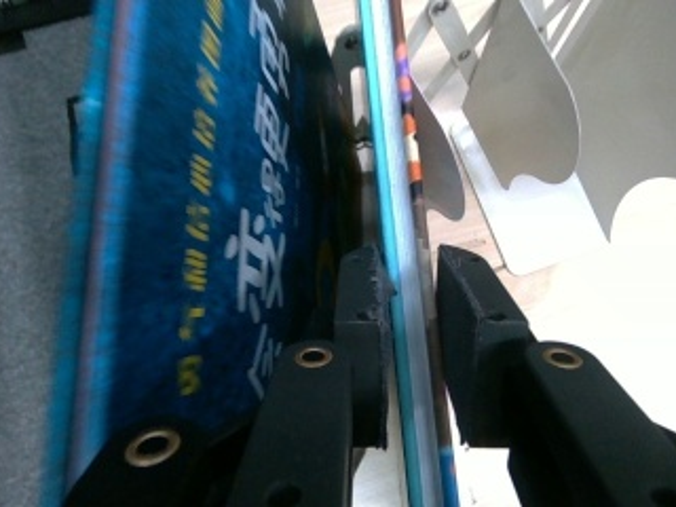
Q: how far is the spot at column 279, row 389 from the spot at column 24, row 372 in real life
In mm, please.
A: Just about 1187 mm.
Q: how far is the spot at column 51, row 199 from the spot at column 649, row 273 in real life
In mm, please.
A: Just about 1196 mm.
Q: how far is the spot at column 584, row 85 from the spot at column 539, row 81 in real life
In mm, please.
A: Just about 95 mm.
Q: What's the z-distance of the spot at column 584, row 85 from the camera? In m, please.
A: Approximately 0.306 m.
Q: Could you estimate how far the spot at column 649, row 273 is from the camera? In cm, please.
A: I'd estimate 34.0 cm.
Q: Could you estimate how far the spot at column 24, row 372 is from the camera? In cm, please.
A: Estimated at 102.3 cm.
